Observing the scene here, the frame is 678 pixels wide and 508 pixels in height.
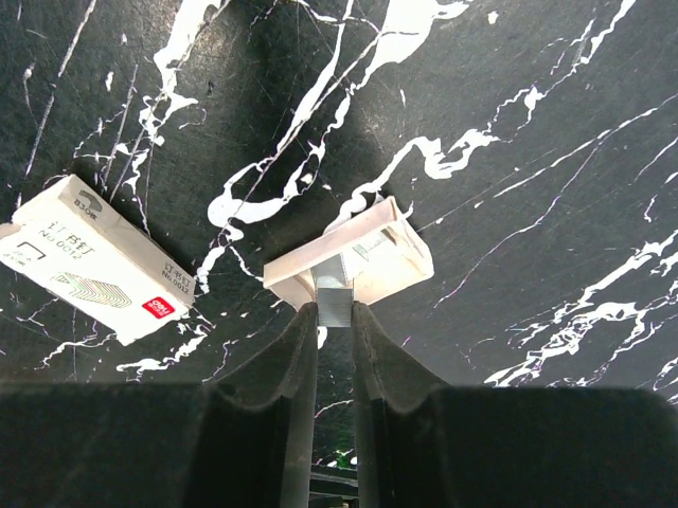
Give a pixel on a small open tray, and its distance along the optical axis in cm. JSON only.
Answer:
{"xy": [302, 262], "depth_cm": 14.5}

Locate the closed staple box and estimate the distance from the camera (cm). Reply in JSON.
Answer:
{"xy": [95, 259], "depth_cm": 12.4}

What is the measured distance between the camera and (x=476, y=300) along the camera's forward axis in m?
0.185

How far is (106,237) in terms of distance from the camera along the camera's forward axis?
0.400 feet

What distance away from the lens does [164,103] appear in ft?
0.371

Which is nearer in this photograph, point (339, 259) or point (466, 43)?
point (466, 43)

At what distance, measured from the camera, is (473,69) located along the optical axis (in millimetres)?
115

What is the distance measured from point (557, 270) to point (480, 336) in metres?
0.049

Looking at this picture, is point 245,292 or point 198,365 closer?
point 245,292

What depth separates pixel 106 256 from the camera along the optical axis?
12.4 centimetres

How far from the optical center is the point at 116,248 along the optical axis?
0.408 ft

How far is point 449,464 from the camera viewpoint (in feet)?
0.106

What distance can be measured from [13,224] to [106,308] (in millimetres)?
37

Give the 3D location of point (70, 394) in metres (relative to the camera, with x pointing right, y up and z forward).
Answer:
(-0.021, -0.011, 0.033)

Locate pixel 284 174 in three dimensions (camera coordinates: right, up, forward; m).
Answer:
(-0.017, 0.027, 0.132)

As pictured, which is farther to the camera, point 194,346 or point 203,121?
point 194,346

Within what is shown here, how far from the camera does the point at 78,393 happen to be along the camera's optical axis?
0.033 meters

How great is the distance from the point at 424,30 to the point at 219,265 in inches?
4.06

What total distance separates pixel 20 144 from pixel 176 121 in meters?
0.045
